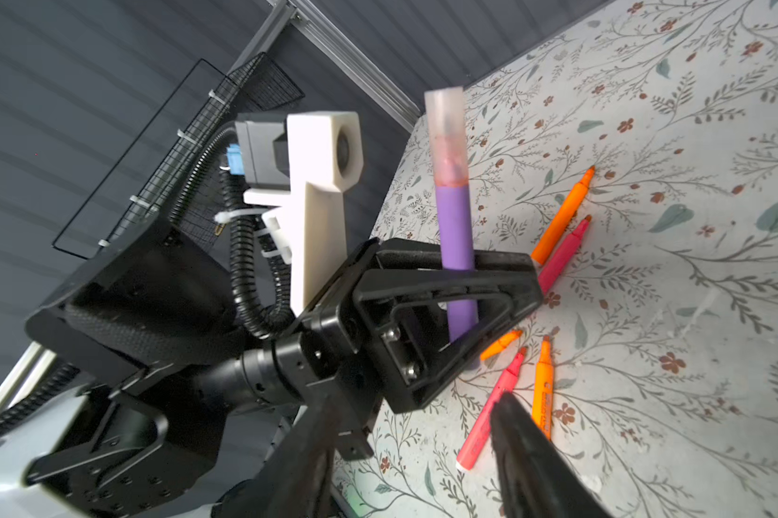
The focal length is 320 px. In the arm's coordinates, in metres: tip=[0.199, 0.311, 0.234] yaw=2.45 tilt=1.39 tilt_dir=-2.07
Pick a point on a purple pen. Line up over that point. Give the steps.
Purple pen: pixel (455, 228)
Going straight down, the gripper lands at: (665, 507)
Gap right in the image ≈ 0.020 m, ignoring height (the point only appears left of the landing spot because of the viewpoint)
Gap up in the image ≈ 0.066 m
Image right, in the arm's axes = (cos(yaw), sin(yaw)) = (cos(2.45), sin(2.45)) = (-0.770, 0.638)
Image up, in the arm's axes = (-sin(yaw), cos(yaw)) = (-0.638, -0.770)
Move = gap right × image right + gap up × image up = 0.020 × (-0.770, 0.638) + 0.066 × (-0.638, -0.770) = (-0.058, -0.038) m
Goal = tip + move = (0.199, 0.311) + (-0.058, -0.038) = (0.141, 0.273) m
Length of the move = √((-0.058)² + (-0.038)²) = 0.069 m
Already lined up (within 0.02 m)? 0.069 ≥ 0.02, so no
